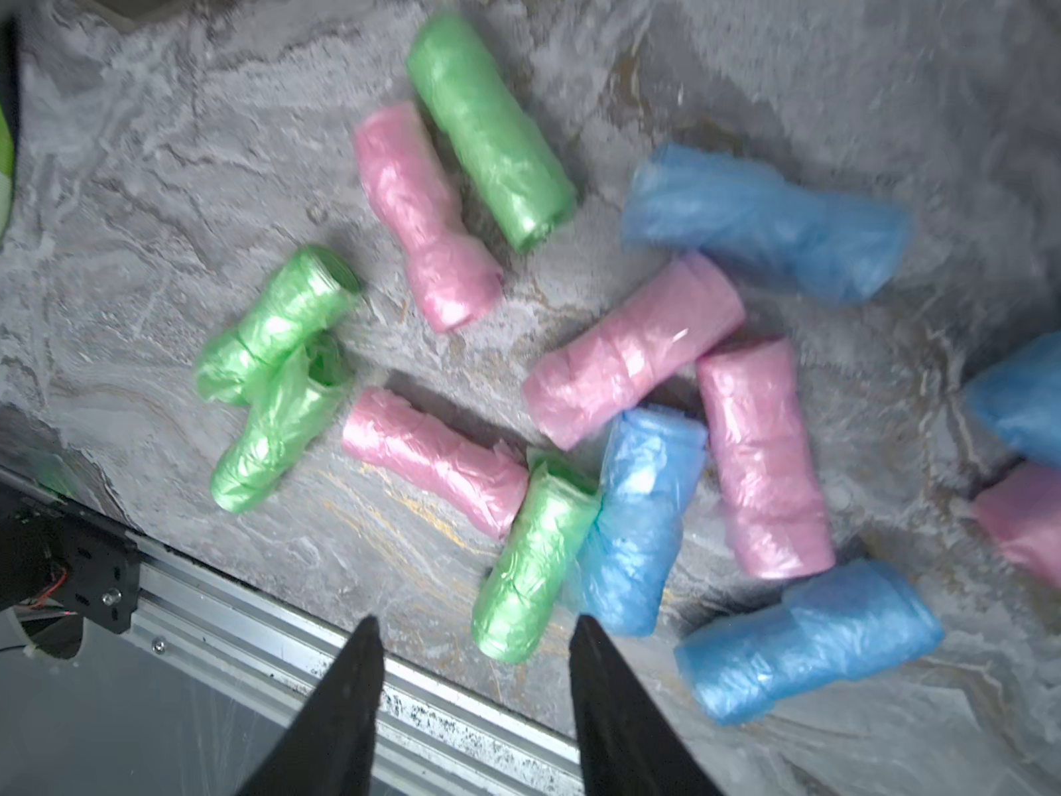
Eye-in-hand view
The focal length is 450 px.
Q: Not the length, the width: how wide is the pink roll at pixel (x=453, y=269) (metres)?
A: 0.037
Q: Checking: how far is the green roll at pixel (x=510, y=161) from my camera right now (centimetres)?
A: 20.3
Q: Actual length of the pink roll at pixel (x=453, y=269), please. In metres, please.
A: 0.105
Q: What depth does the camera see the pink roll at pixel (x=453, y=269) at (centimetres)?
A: 21.2
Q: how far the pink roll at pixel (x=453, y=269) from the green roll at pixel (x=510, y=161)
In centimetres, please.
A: 5.2
